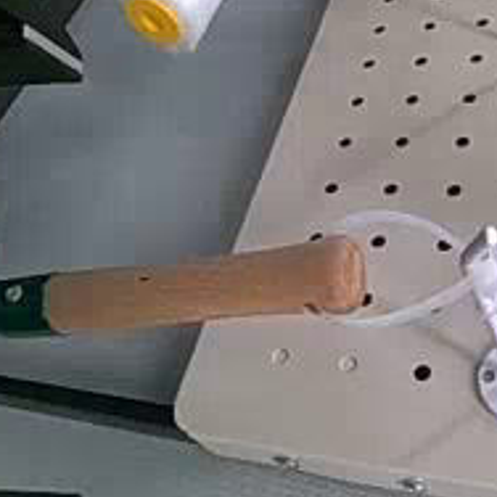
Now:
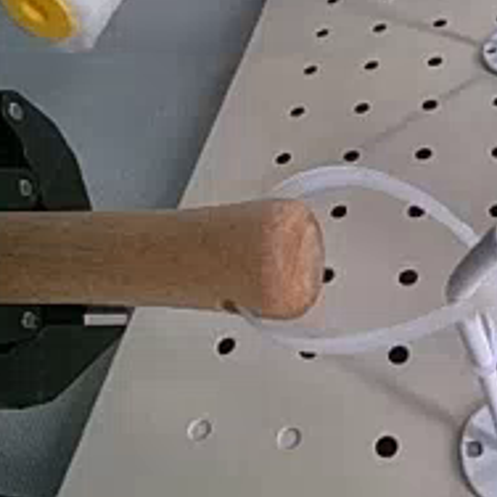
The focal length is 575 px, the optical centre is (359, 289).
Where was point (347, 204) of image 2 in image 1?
[397, 184]
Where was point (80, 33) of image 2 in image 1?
[186, 40]
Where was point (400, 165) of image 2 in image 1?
[442, 150]
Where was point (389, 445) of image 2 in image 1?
[424, 371]
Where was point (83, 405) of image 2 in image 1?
[189, 336]
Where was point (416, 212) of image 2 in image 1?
[454, 191]
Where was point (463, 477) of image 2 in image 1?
[479, 396]
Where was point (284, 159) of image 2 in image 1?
[345, 143]
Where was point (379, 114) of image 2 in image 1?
[426, 106]
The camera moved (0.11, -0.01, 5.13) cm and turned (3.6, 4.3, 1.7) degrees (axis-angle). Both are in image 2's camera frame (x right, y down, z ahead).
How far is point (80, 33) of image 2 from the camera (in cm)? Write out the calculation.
In image 1: (186, 40)
Lens distortion: small
Without the rotation = (186, 40) rotated by (-3.6, -4.3, -1.7) degrees = (136, 82)
Disparity in x = 136 - 80 = 56 px
Pixels from centre = 136 - 359 = -223 px
Depth = (focal length * move right - pixels from centre * move ahead) / disparity = (575 * 0.11 - (-223) * 5.13) / 56 = (63.25 - (-1143.99)) / 56 = 1207.24 / 56 = 21.6 cm
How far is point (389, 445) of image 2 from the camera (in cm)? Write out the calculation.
In image 1: (424, 371)
Lens distortion: small
Without the rotation = (424, 371) rotated by (-3.6, -4.3, -1.7) degrees = (384, 406)
Disparity in y = 406 - 445 = -39 px
Pixels from centre = 406 - 289 = 117 px
Depth = (focal length * move down - pixels from centre * move ahead) / disparity = (575 * (-0.01) - 117 * 5.13) / (-39) = (-5.75 - 600.21) / (-39) = -605.96 / (-39) = 15.5 cm
